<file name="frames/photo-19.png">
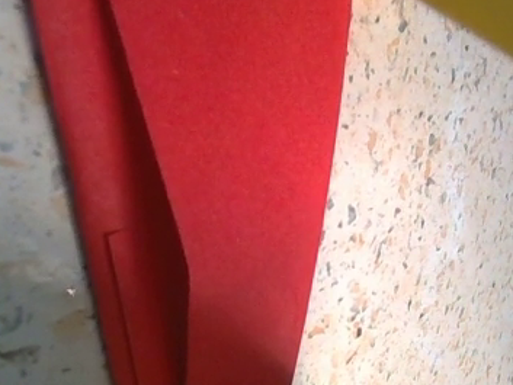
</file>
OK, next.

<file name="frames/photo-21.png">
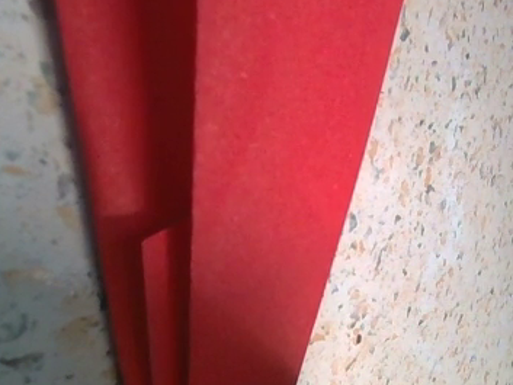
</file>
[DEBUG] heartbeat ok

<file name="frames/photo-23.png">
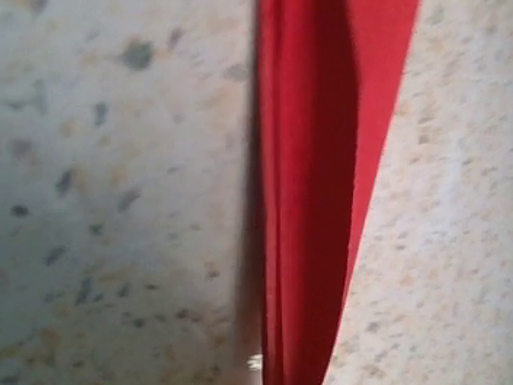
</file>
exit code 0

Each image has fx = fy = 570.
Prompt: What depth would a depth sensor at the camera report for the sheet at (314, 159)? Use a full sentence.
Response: The sheet at (314, 159) has a depth from the camera of 0.085 m.

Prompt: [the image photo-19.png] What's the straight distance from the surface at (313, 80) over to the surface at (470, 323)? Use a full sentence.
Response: The surface at (313, 80) and the surface at (470, 323) are 0.113 m apart.

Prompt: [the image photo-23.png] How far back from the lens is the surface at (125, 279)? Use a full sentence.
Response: The estimated depth of the surface at (125, 279) from the camera is 0.070 m.

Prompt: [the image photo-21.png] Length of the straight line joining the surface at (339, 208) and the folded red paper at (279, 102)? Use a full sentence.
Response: A string stretched from the surface at (339, 208) to the folded red paper at (279, 102) would measure 0.024 m.

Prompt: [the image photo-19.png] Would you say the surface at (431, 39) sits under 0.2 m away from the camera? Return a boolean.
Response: True

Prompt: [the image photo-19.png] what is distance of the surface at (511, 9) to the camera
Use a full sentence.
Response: The camera depth at the surface at (511, 9) is 0.040 m.

